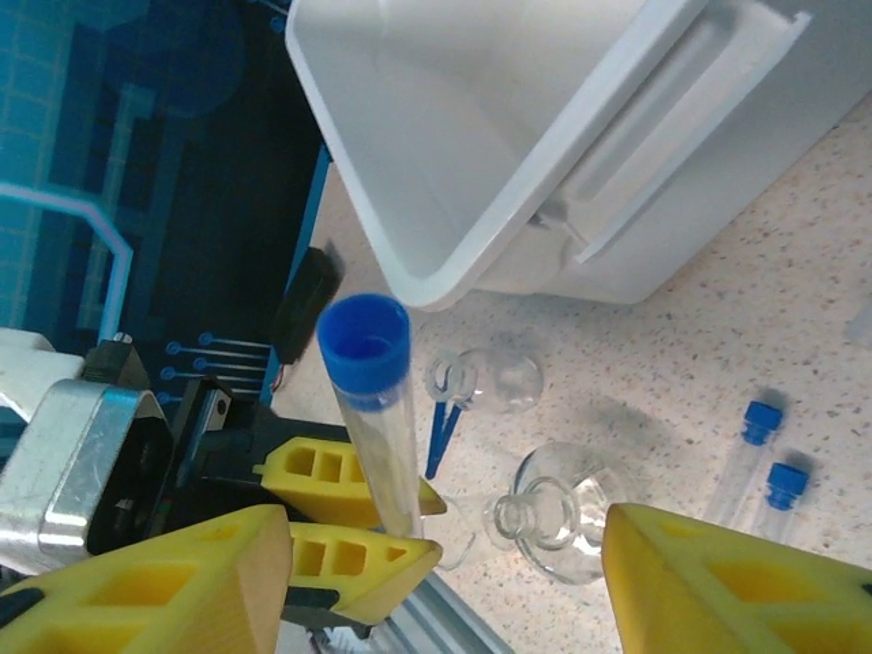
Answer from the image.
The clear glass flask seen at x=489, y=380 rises 0.074 meters from the tabletop.
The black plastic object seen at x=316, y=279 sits 0.636 meters from the camera.
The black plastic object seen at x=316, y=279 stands 0.027 meters high.
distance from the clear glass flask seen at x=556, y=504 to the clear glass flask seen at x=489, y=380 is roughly 0.107 meters
